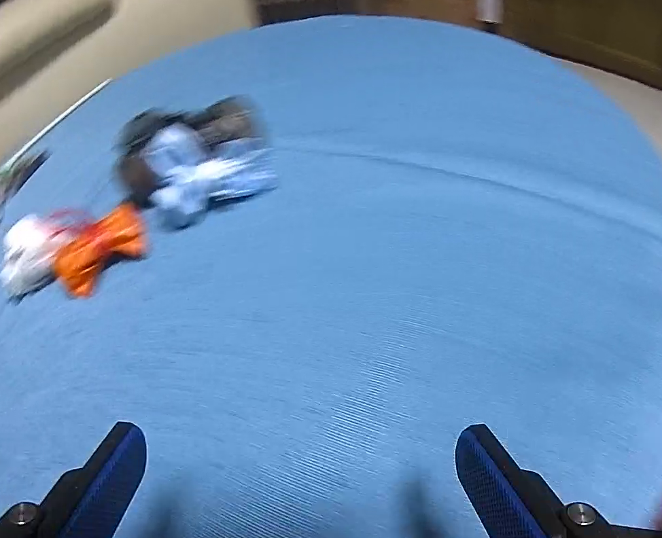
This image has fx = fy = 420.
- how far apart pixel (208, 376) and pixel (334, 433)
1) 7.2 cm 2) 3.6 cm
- 1
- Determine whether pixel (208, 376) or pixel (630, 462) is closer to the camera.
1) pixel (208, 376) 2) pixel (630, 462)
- 2
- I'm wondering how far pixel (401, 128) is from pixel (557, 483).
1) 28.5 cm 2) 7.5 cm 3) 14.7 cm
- 1
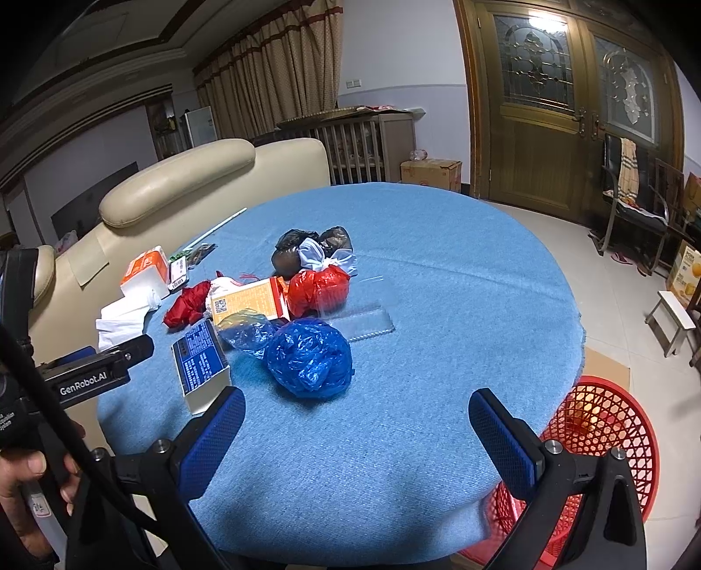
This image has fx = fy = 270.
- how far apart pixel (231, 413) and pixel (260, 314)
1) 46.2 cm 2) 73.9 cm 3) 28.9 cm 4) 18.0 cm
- 4
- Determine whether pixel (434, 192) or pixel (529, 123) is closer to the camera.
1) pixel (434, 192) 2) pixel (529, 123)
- 1
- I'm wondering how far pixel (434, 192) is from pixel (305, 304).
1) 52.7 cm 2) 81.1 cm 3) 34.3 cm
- 1
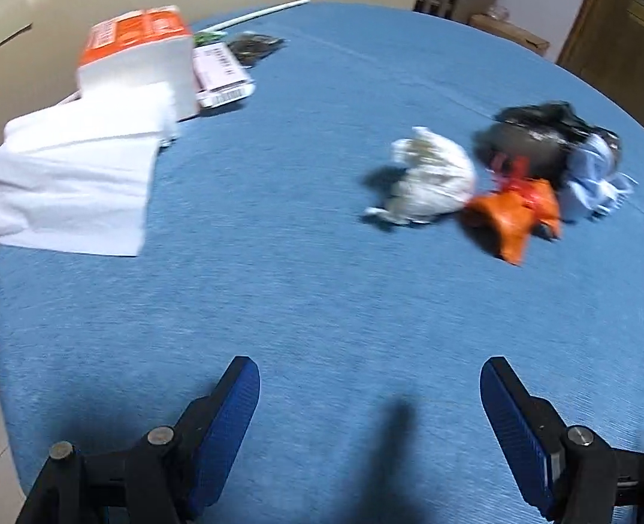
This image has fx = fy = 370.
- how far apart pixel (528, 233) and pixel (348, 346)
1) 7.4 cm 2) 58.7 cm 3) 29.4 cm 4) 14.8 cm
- 4
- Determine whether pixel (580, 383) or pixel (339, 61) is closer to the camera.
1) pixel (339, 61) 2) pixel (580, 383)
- 2
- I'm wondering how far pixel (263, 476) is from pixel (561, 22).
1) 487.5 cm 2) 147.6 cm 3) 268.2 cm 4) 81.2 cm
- 3
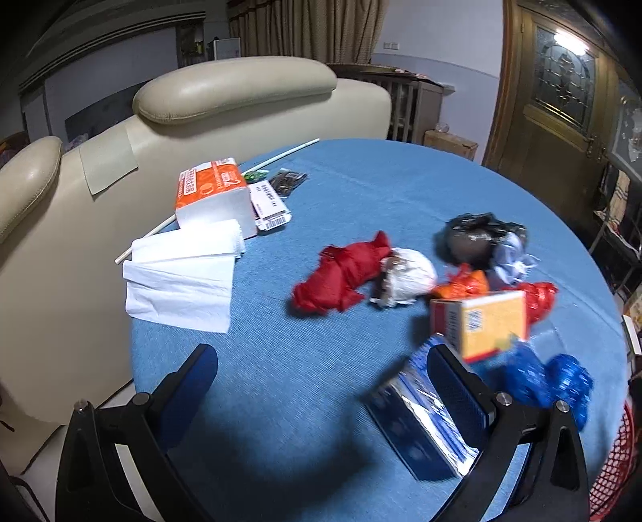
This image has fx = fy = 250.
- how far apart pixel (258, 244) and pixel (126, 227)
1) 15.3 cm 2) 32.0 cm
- 2
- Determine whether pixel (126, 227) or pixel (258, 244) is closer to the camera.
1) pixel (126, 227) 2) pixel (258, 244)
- 2
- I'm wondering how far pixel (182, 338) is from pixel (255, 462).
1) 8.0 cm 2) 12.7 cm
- 2
